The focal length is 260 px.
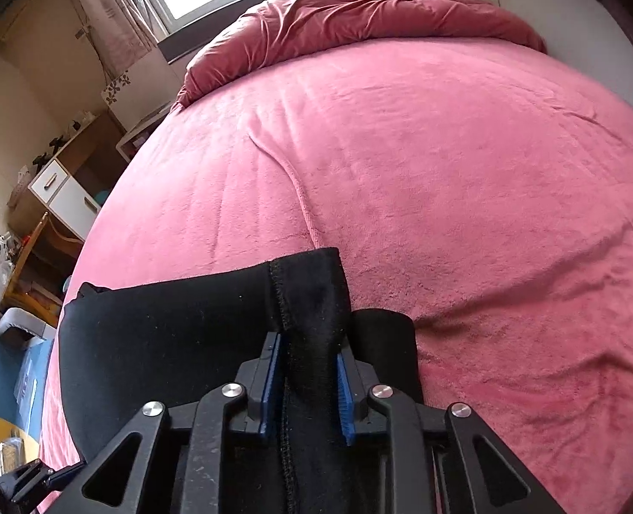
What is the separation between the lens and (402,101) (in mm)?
323

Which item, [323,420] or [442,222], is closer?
[323,420]

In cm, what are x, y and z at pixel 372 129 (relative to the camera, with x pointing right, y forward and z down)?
(6.9, 28.9, -15.6)

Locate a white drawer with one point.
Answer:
(62, 195)

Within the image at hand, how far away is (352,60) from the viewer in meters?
0.53

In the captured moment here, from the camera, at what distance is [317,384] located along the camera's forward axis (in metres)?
0.10

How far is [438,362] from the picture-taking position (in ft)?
0.45

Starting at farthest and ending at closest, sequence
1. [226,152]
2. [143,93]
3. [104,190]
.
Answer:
1. [104,190]
2. [143,93]
3. [226,152]

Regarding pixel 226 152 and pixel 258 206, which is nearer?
pixel 258 206

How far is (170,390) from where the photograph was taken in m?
0.13

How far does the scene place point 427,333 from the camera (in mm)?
148

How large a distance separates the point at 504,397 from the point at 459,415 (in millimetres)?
92

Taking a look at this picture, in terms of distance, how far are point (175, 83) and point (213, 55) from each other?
0.89 meters

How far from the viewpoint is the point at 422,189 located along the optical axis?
21.2 cm

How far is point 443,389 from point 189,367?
15.3cm

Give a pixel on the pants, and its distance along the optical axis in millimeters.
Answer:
(307,284), 130 millimeters

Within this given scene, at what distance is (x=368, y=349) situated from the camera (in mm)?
113

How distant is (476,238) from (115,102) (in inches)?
84.38

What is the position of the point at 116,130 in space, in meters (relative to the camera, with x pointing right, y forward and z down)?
(-1.490, 1.384, -0.991)
